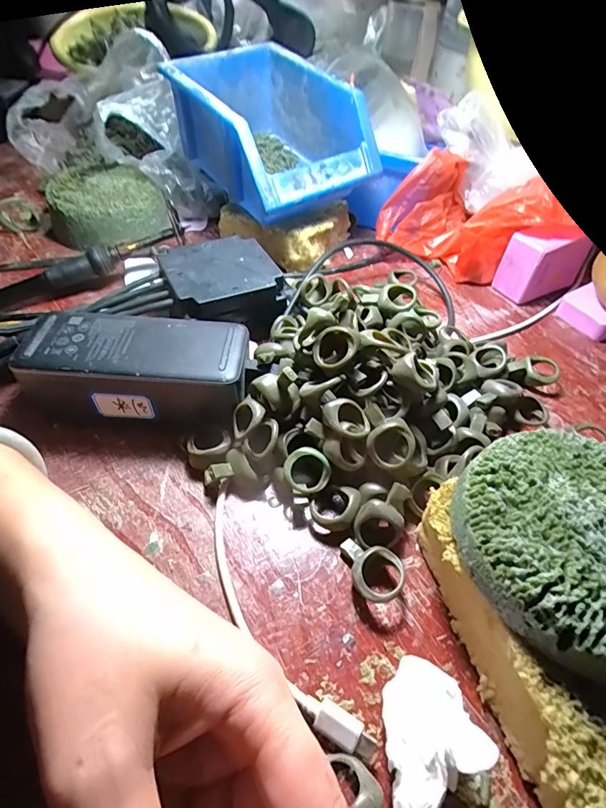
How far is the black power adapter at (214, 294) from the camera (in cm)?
33.0
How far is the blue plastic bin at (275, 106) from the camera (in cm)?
39.8
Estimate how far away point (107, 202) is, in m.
0.395
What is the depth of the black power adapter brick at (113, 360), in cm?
26.9
